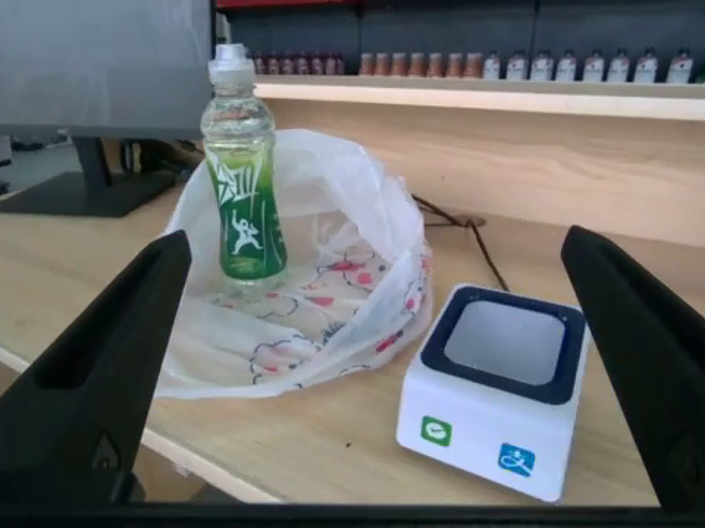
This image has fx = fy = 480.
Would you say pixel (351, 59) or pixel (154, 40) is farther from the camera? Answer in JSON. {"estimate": "pixel (351, 59)"}
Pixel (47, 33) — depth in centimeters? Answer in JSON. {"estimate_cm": 72.5}
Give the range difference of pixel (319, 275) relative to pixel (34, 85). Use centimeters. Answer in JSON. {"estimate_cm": -21.9}
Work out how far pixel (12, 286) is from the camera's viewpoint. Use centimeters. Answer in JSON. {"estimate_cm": 53.8}
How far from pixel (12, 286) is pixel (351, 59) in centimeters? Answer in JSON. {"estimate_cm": 200.5}
